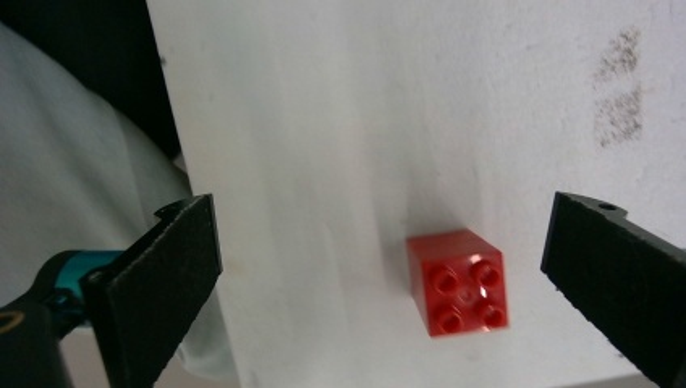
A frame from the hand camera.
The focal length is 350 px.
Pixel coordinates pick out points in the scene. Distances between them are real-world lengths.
**How far off is the spot at (251,354) from the spot at (656,217)?**
21.4 cm

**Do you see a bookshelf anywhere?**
nope

**Nearer to camera: the spot at (436,78), or the spot at (96,39)?**
the spot at (436,78)

**Give a pixel on a red four-stud brick, and its distance along the optical axis in centimeters.**
(457,283), 13.1 cm

**Point to the white tabletop, then give the depth in centimeters.**
(389,122), 16.5 cm

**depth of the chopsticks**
chopsticks not found

